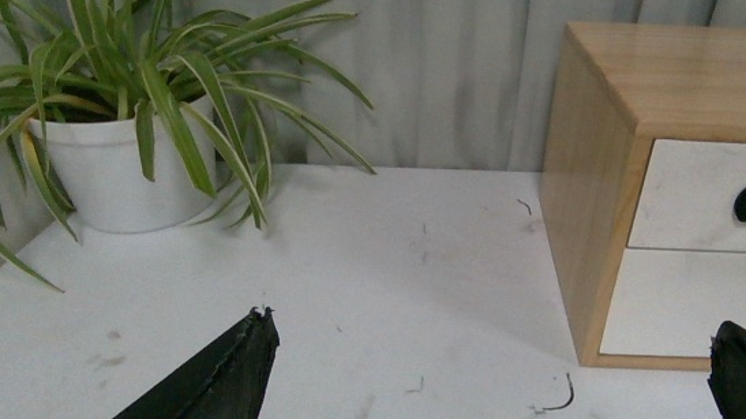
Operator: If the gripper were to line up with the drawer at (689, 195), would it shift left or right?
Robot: right
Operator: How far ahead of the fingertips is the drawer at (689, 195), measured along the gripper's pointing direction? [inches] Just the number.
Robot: 8.7
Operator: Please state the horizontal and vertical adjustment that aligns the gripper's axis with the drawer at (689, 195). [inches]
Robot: right 6.0; down 3.9
